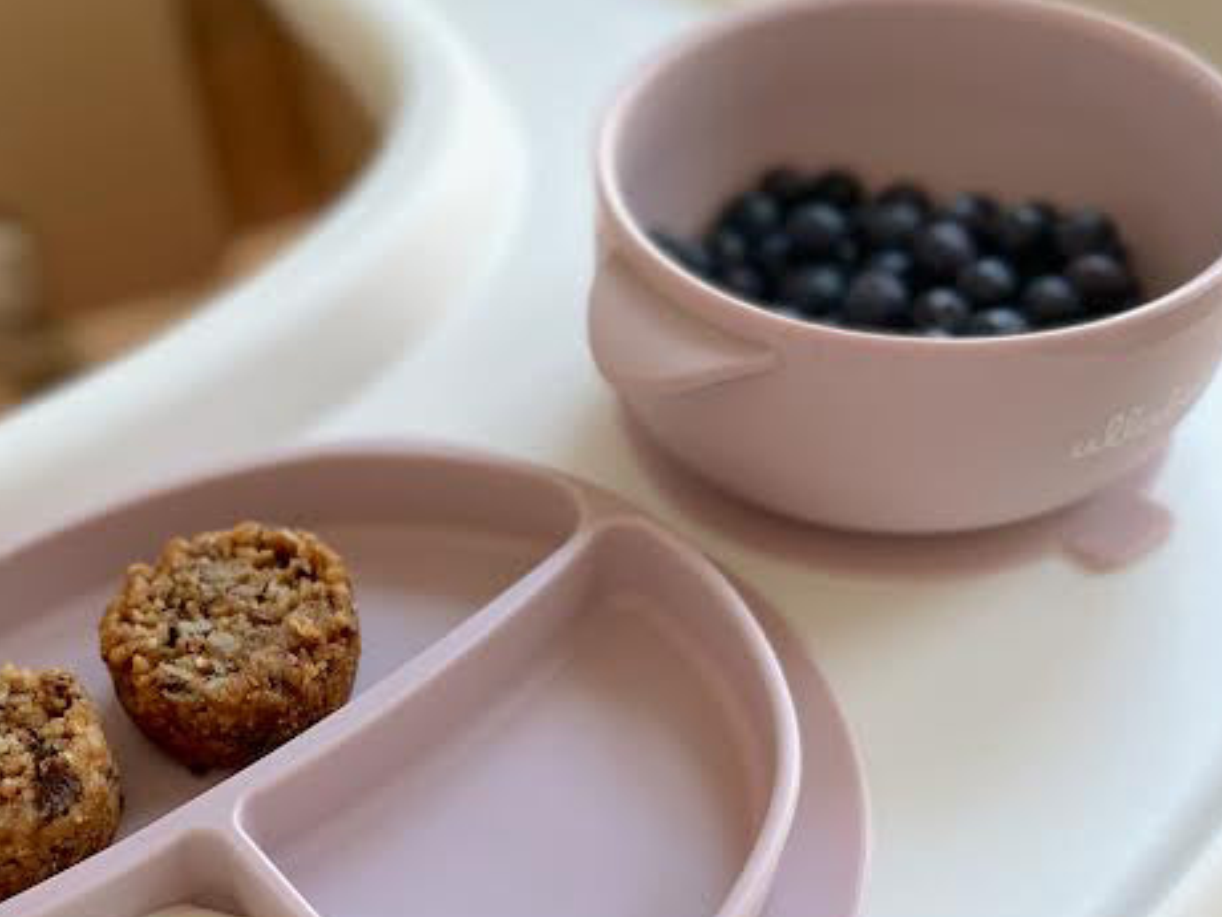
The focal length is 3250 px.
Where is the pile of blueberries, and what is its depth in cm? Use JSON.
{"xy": [912, 259], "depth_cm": 59.8}
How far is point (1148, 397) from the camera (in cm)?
55.0
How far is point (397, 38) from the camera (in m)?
0.702
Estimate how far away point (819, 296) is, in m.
0.594
